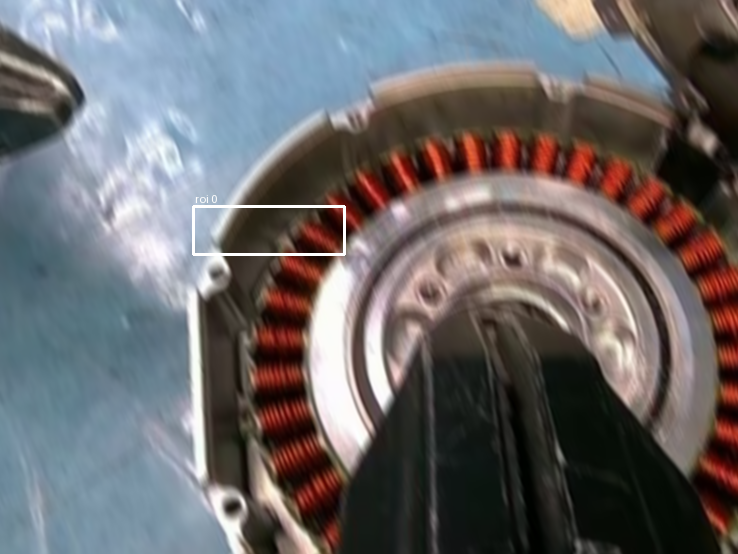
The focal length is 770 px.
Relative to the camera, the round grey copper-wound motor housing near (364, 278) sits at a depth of 4.7 inches.
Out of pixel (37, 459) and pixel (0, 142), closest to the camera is pixel (0, 142).
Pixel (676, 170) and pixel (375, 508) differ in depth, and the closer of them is pixel (375, 508).
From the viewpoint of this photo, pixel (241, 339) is 4.9 inches away.
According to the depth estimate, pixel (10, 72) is 4.1 inches from the camera.
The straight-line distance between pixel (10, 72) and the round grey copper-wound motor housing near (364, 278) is 2.3 inches.
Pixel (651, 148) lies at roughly 5.0 inches from the camera.
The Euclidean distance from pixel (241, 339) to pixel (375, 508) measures 2.5 inches.
